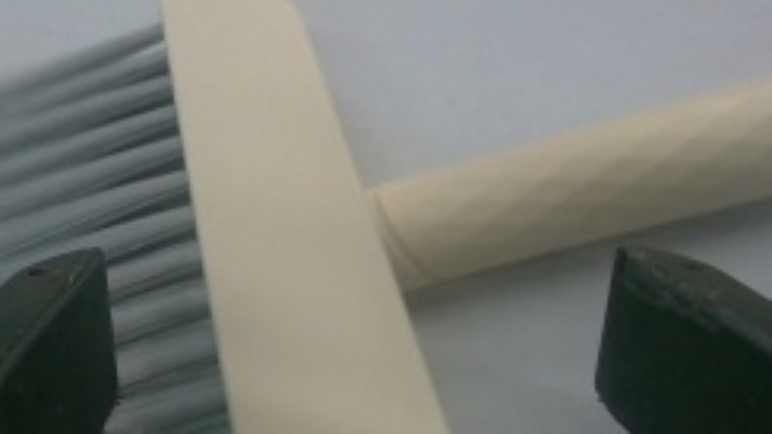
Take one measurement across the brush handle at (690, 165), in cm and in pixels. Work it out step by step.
True size ≈ 2.0 cm
Opposite edges: (673, 105), (704, 211)
Size in pixels = √((704 − 673)² + (211 − 105)²) = 110 px
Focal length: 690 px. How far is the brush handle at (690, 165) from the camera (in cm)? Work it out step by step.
Distance = focal length × true size ÷ size in pixels = 690 × 2.0 ÷ 110 = 12.5 cm
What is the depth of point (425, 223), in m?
0.122
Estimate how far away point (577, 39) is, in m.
0.162
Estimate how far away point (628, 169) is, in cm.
12.3
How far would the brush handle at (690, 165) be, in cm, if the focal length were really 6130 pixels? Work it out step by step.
Distance = focal length × true size ÷ size in pixels = 6130 × 2.0 ÷ 110 = 111.5 cm
